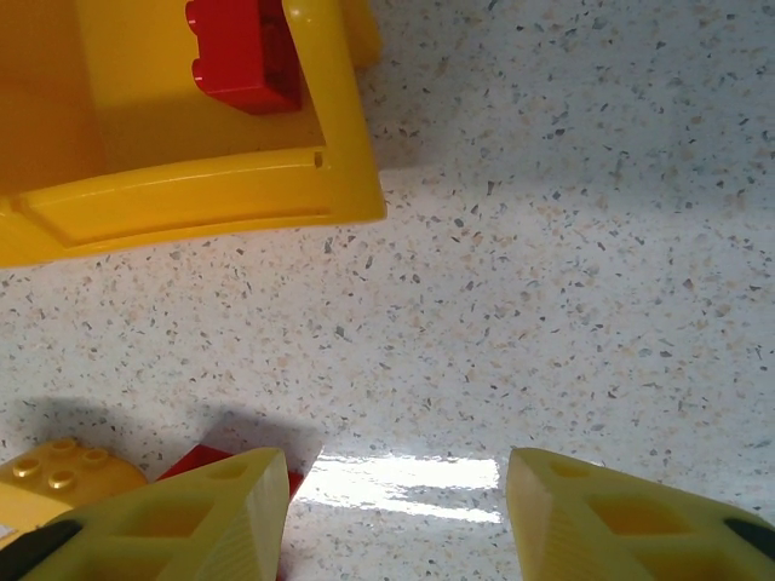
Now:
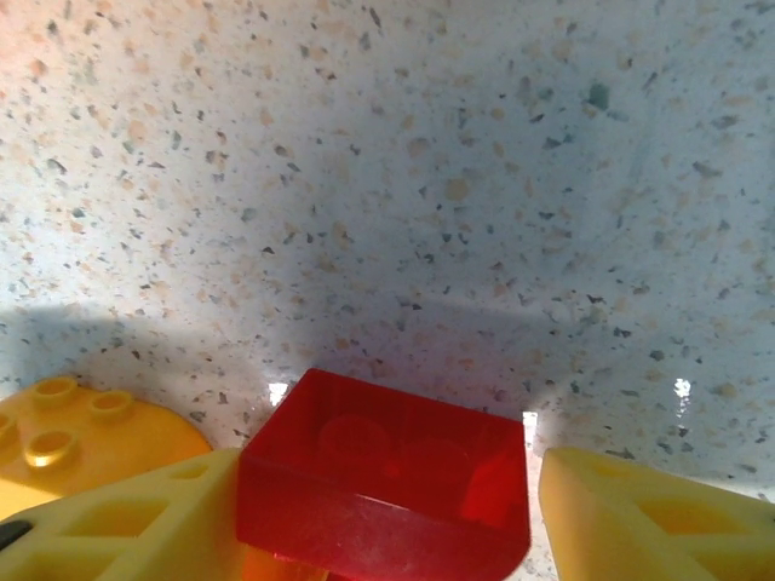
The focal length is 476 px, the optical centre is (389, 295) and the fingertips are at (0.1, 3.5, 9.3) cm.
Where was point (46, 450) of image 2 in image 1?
[60, 479]
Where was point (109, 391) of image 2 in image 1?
[94, 449]
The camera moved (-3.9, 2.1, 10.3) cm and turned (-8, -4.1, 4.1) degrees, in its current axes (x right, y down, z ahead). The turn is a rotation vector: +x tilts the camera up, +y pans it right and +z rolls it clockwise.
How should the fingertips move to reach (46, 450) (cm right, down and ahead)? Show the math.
Same point in image 1: (60, 479)
Lens distortion: small
Corrected for the turn = (60, 479) rotated by (8, 4.1, -4.1) degrees = (131, 420)
Shift in x = 131 - 46 = 85 px
Pixels from centre = 131 - 389 = -258 px
Depth = (focal length * move right - pixels from centre * move ahead) / shift = (476 * (-3.9) - (-258) * 10.3) / 85 = (-1856.4 - (-2657.4)) / 85 = 801 / 85 = 9.4 cm
Right of the camera = (x - centre x) * depth / focal length = (46 - 389) * 9.4 / 476 = -6.8 cm
Down from the camera = (y - centre y) * depth / focal length = (450 - 295) * 9.4 / 476 = 3.1 cm
Offset = (right, down, depth) - fingertips = (-6.8, 3.1, 9.4) - (0.1, 3.5, 9.3) = (-6.9, -0.4, 0.1) cm
Would closing now pinch that exact spot? no
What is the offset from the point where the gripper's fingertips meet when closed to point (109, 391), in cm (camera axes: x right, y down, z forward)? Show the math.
Same point in image 1: (94, 449)
Lens distortion: small
Corrected for the turn = (94, 449) rotated by (8, 4.1, -4.1) degrees = (157, 392)
Shift in x = 157 - 109 = 48 px
Pixels from centre = 157 - 389 = -232 px
Depth = (focal length * move right - pixels from centre * move ahead) / shift = (476 * (-3.9) - (-232) * 10.3) / 48 = (-1856.4 - (-2389.6)) / 48 = 533.2 / 48 = 11.1 cm
Right of the camera = (x - centre x) * depth / focal length = (109 - 389) * 11.1 / 476 = -6.5 cm
Down from the camera = (y - centre y) * depth / focal length = (391 - 295) * 11.1 / 476 = 2.2 cm
Offset = (right, down, depth) - fingertips = (-6.5, 2.2, 11.1) - (0.1, 3.5, 9.3) = (-6.6, -1.3, 1.8) cm
Would closing now pinch that exact spot? no
